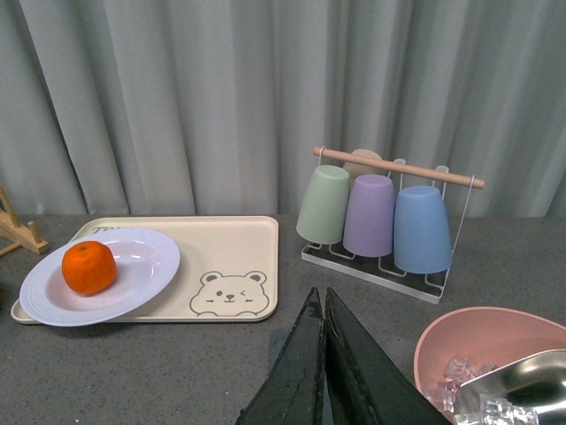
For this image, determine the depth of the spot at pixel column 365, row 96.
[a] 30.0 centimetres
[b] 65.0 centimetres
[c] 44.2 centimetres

[b] 65.0 centimetres

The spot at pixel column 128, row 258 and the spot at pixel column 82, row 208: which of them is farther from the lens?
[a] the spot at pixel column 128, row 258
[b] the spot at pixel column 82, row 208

[b] the spot at pixel column 82, row 208

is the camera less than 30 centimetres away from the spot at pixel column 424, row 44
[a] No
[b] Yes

[a] No

